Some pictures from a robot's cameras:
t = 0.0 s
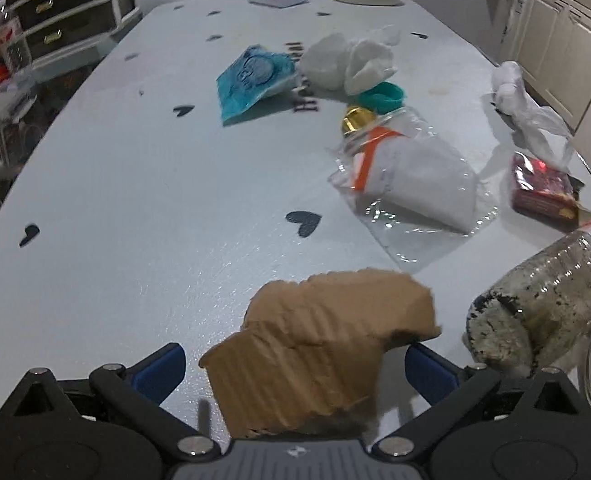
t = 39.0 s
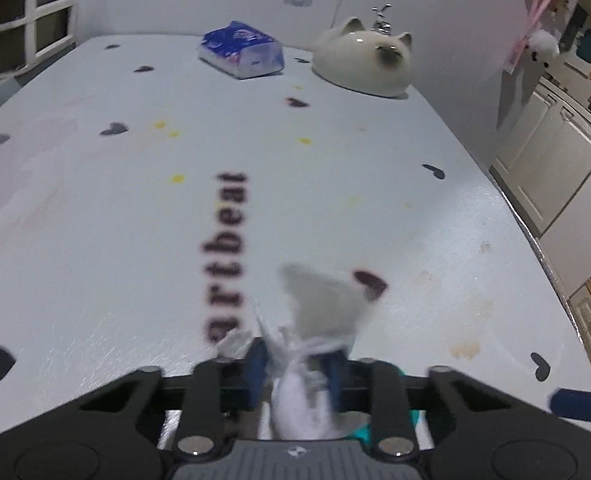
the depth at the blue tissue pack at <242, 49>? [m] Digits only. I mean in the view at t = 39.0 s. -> 0.424
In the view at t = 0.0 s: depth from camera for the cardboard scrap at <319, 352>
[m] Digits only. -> 0.136
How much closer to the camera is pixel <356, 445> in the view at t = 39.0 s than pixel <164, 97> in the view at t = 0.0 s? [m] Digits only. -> 0.319
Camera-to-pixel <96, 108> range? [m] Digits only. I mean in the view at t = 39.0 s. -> 0.332
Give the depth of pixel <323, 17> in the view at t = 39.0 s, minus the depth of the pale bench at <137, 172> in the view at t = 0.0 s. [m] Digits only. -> 0.307
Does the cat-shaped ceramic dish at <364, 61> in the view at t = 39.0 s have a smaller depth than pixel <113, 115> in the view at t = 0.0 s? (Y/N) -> N
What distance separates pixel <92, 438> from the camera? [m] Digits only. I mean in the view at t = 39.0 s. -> 0.053
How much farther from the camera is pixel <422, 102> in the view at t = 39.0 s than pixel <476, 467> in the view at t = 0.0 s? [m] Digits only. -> 0.547
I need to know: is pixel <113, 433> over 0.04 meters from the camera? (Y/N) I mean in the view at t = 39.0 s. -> Y
